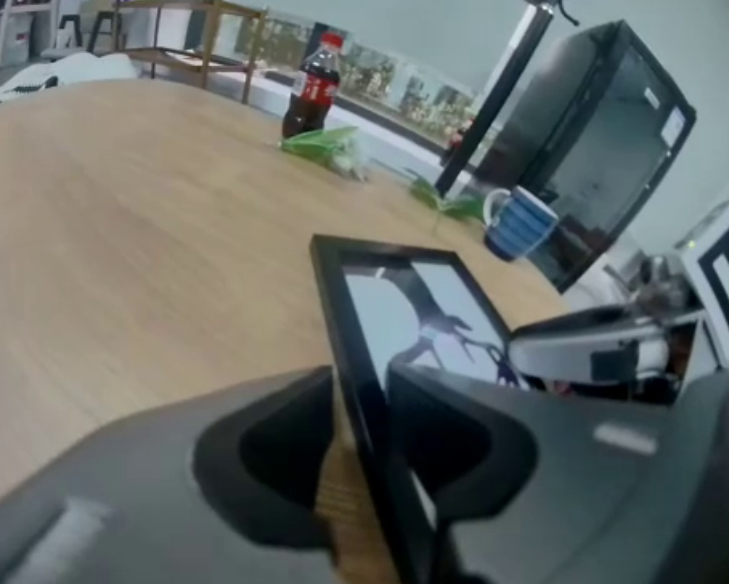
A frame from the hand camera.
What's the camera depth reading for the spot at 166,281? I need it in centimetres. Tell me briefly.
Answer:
Approximately 10.4 centimetres.
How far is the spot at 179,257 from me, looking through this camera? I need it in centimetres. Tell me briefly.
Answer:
The depth is 11.5 centimetres.
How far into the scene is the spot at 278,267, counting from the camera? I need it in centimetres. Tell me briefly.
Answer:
Close to 14.4 centimetres.
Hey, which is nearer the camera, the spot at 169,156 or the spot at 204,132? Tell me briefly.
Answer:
The spot at 169,156, by the look of it.
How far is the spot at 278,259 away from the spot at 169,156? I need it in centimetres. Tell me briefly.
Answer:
I get 15.9 centimetres.
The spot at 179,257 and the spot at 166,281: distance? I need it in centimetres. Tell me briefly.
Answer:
Best guess: 1.8 centimetres.
